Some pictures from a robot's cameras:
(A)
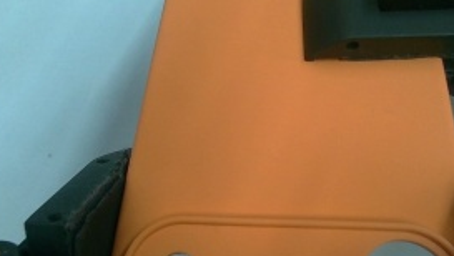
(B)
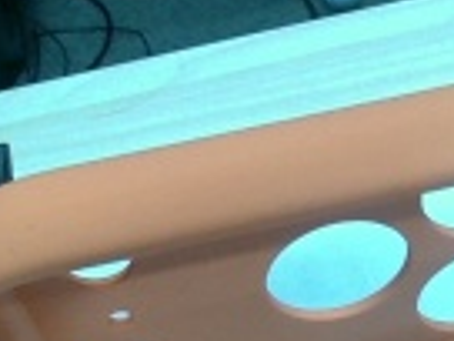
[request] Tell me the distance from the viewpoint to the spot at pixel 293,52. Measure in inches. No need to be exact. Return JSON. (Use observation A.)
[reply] {"estimate_in": 3}
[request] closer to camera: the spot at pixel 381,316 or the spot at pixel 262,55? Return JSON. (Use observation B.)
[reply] {"estimate": "spot at pixel 381,316"}
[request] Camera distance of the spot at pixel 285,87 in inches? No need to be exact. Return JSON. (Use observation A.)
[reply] {"estimate_in": 3}
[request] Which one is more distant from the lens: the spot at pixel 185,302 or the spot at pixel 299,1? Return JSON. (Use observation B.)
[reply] {"estimate": "spot at pixel 299,1"}
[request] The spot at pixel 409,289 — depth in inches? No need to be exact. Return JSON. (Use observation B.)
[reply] {"estimate_in": 3}
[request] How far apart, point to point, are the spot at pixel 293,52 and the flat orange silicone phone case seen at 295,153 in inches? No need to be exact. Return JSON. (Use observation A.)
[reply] {"estimate_in": 1}
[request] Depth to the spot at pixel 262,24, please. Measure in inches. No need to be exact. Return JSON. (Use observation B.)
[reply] {"estimate_in": 53}
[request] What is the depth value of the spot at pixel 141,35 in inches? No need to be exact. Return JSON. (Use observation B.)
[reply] {"estimate_in": 54}
